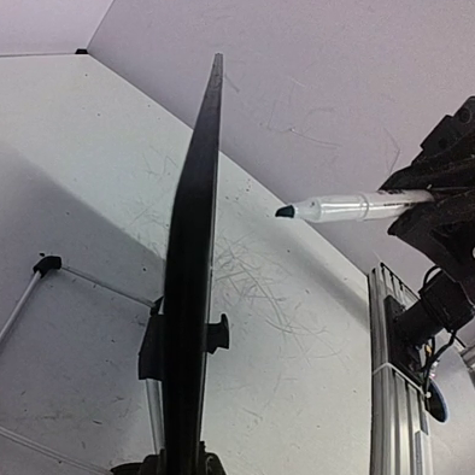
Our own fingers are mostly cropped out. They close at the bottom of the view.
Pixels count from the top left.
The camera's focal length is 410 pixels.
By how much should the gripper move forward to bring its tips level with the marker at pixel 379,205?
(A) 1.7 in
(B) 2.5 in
B
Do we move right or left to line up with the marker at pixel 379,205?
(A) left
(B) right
B
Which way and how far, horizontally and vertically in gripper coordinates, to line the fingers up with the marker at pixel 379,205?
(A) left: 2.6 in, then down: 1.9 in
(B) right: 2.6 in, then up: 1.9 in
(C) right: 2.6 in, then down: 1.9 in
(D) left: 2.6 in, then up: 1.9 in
B
